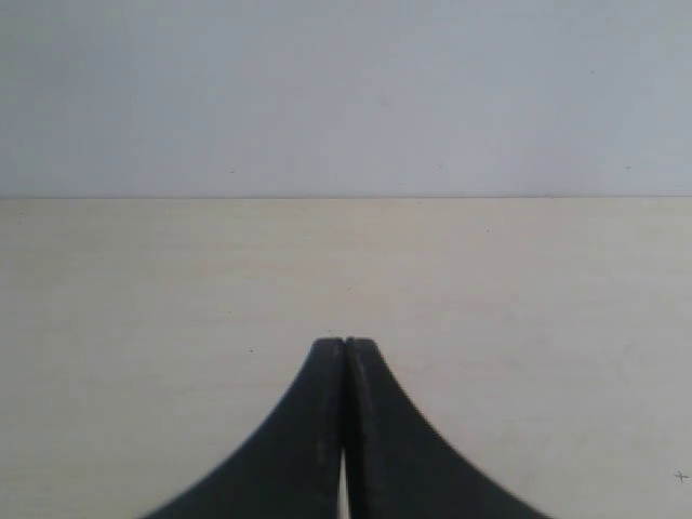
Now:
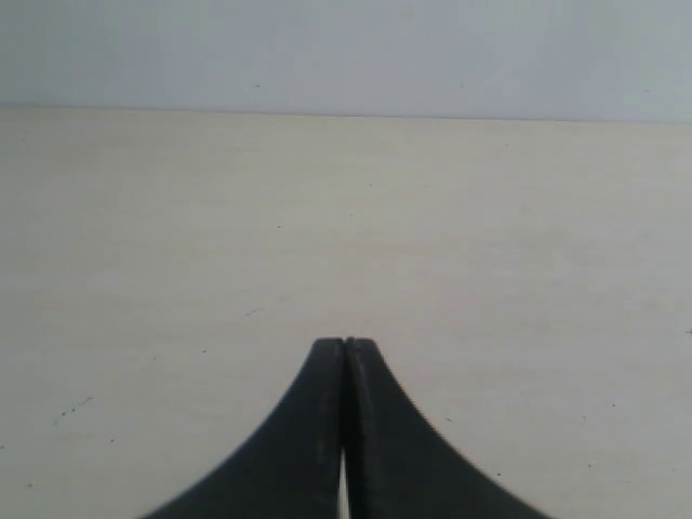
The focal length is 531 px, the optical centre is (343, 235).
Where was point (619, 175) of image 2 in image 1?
[601, 268]
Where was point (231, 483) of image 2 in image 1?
on the gripper
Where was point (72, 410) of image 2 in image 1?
out of view
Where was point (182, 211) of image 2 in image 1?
[149, 335]
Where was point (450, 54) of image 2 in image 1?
[428, 139]
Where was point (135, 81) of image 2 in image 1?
[103, 172]
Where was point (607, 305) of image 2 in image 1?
[593, 444]
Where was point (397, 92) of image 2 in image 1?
[375, 175]
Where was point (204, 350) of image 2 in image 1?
out of view
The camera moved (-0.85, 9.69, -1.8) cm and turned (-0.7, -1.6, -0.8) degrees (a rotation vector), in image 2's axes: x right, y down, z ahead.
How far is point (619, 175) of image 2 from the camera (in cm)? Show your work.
In image 1: (601, 268)
Lens distortion: small
With the camera's turn undone = (601, 268) rotated by (0.7, 1.6, 0.8) degrees = (619, 266)
Parallax in y = 266 - 175 = 91 px
Pixels from centre = 266 - 235 = 31 px
Depth = (focal length × move down - pixels from centre × move ahead) / parallax = (531 × 9.69 - 31 × (-1.8)) / 91 = (5145.39 - (-55.8)) / 91 = 5201.19 / 91 = 57.2 cm
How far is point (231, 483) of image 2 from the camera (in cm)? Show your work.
In image 1: it moves with the camera, so can't triangulate
Depth by eye ≈ 6.5 cm
